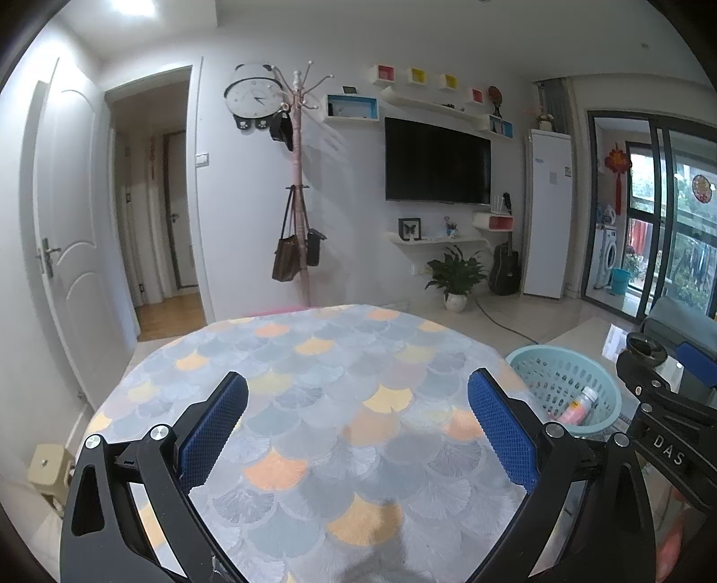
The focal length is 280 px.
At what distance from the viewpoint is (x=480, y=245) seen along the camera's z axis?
2330mm

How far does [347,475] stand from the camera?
205 millimetres

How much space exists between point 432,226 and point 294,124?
1.302m

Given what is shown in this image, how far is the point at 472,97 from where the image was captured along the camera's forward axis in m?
1.772

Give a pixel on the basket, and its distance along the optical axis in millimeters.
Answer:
(560, 386), 475 millimeters

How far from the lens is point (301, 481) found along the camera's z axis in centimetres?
19.7

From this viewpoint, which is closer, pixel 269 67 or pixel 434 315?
pixel 269 67

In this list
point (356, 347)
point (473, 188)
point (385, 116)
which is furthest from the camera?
point (473, 188)

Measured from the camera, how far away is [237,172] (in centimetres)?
147.6

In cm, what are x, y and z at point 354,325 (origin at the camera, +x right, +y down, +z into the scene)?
(-0.5, 4.5, 45.1)

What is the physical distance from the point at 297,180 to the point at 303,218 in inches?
8.74

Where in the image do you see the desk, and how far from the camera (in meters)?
(336, 359), 0.367 meters

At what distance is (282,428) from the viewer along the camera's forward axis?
10.04 inches

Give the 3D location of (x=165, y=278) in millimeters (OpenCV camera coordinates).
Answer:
(-2232, -221, 2628)

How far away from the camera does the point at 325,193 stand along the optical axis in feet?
5.695

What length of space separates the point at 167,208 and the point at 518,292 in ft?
13.245

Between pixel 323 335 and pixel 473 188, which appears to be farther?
pixel 473 188

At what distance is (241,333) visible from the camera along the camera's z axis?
1.414ft

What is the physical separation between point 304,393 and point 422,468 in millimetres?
162
